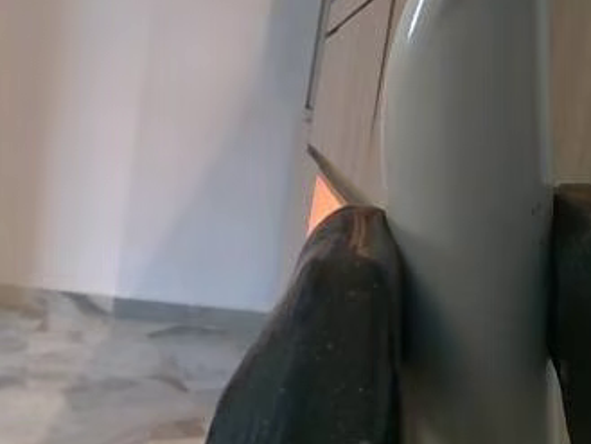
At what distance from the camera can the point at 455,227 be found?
82mm

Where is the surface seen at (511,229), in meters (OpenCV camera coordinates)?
(0.025, 0.001, 0.081)

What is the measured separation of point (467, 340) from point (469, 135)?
0.080 feet

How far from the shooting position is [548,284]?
8.4 centimetres

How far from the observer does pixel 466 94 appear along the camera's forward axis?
7.8 centimetres

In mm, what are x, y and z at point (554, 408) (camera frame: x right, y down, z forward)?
(32, 23, 89)

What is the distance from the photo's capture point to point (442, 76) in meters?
0.08

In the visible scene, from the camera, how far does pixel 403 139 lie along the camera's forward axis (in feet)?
0.27

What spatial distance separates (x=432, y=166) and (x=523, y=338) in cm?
2.3

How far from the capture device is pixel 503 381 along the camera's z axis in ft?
0.28

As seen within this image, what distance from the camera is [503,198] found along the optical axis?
0.08 metres

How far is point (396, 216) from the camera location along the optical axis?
0.279ft

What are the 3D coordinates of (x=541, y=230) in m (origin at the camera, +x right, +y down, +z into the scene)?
(0.028, 0.001, 0.082)

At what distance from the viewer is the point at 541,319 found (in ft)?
0.28
